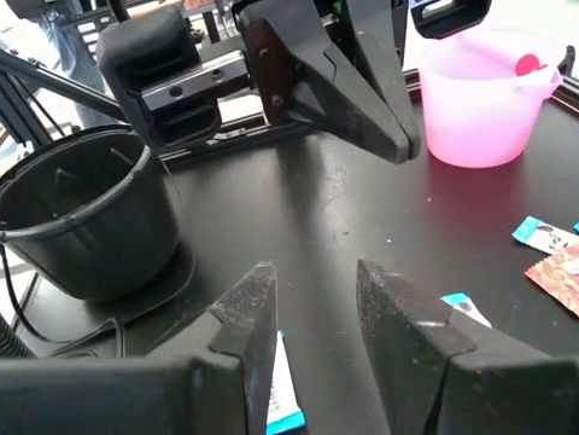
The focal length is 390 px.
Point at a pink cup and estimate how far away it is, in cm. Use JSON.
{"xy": [484, 102], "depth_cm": 39.5}
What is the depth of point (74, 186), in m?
0.476
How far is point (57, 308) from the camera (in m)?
0.440
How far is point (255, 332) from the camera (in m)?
0.069
